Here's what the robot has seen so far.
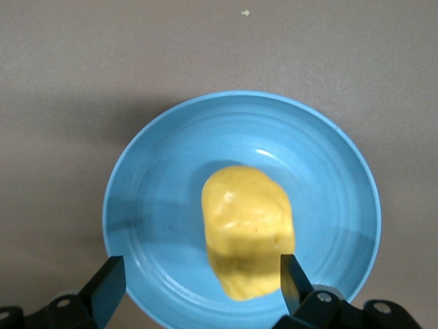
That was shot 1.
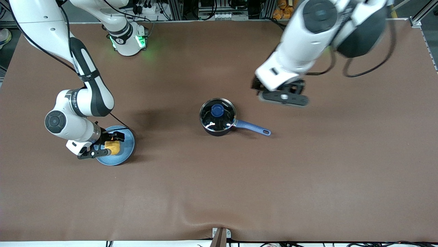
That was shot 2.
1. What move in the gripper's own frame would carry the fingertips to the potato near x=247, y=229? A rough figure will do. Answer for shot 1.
Right by 0.03 metres, up by 0.02 metres, back by 0.00 metres.
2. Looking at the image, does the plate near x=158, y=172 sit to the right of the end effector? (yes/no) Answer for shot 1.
No.
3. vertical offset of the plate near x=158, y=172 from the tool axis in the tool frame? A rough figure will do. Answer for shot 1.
Up by 0.05 metres.
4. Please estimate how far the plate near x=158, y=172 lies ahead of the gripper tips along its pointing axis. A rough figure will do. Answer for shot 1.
0.04 metres.
